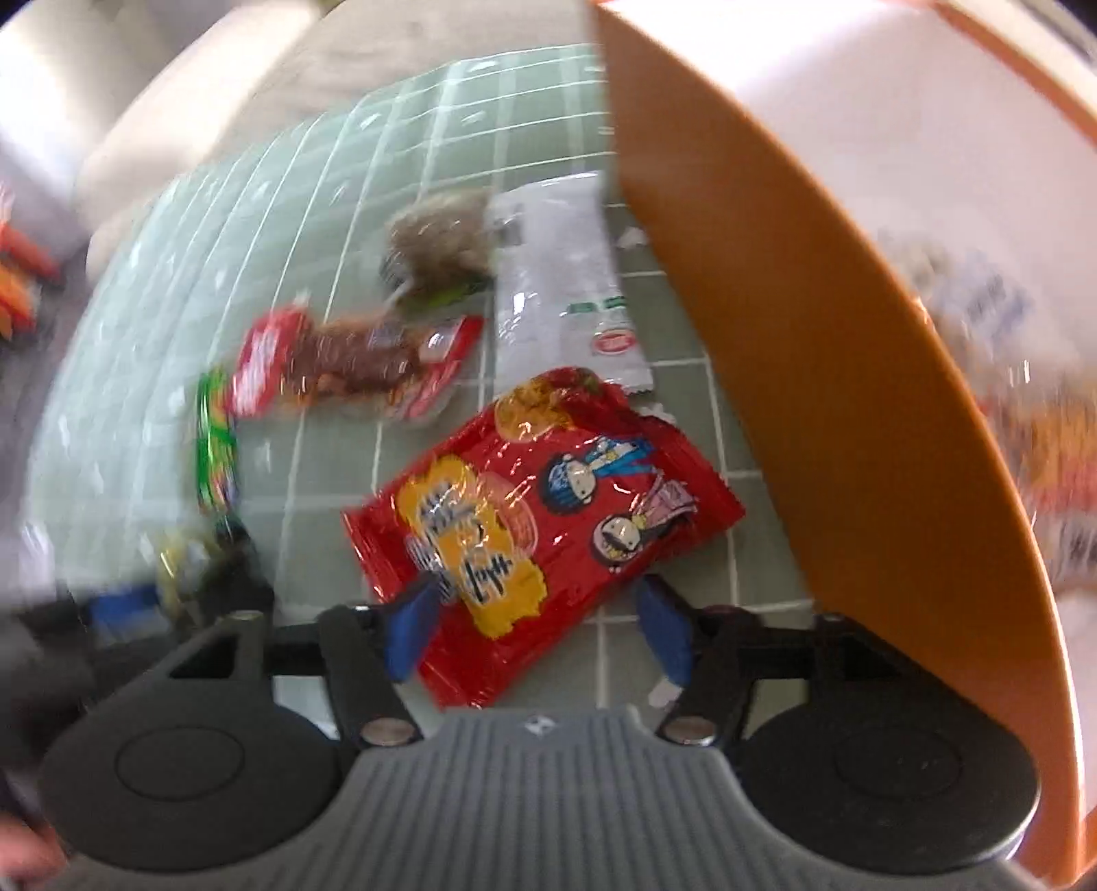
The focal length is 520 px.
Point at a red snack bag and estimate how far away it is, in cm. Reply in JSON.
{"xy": [541, 507], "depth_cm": 14.8}
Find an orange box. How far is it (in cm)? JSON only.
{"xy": [856, 425], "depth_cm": 9.8}
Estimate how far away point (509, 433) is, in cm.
15.9
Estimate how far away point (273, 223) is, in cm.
31.0
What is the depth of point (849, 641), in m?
0.074
